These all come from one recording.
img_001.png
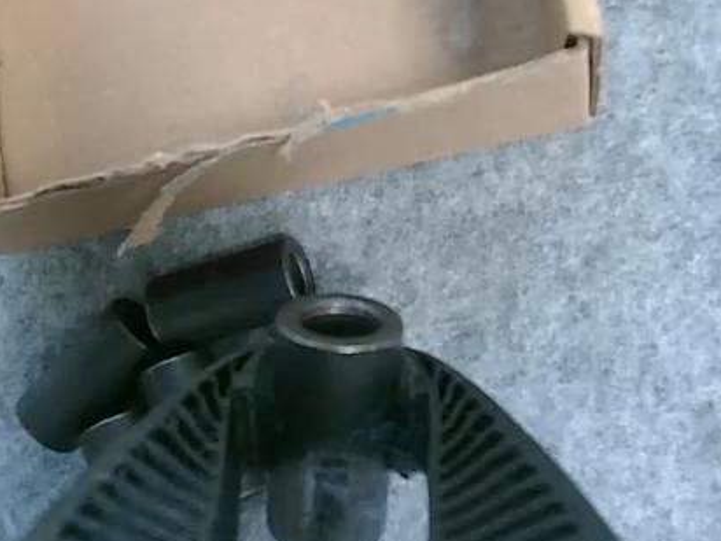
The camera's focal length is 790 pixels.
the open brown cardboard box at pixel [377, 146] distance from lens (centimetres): 15
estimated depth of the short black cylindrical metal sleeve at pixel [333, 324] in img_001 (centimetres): 13
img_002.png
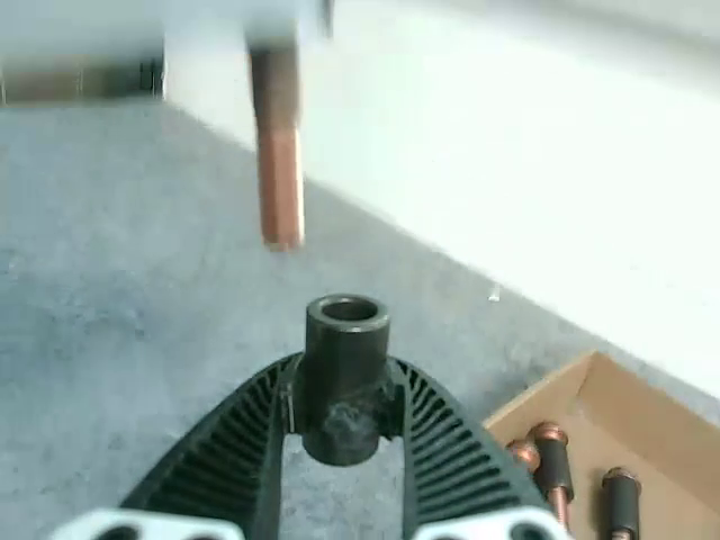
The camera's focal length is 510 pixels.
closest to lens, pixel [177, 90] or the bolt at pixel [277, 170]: bolt at pixel [277, 170]
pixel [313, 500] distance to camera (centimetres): 24
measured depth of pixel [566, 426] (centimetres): 32
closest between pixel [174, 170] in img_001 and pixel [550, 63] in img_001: pixel [550, 63] in img_001
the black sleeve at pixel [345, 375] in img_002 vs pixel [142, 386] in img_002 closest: black sleeve at pixel [345, 375] in img_002
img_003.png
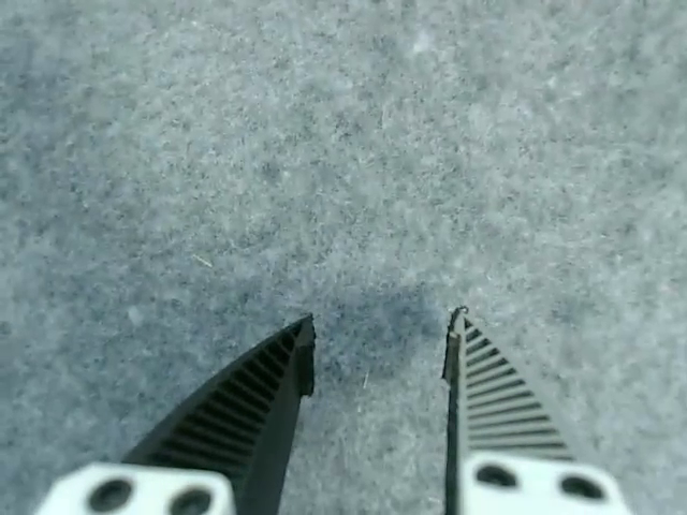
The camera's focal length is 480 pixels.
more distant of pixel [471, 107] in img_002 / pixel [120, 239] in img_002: pixel [471, 107] in img_002
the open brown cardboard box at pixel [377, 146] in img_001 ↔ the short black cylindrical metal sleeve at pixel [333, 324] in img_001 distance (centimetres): 4
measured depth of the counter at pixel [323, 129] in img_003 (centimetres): 14
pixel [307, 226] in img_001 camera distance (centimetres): 19
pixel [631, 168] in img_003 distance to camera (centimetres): 13
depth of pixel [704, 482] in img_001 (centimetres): 16
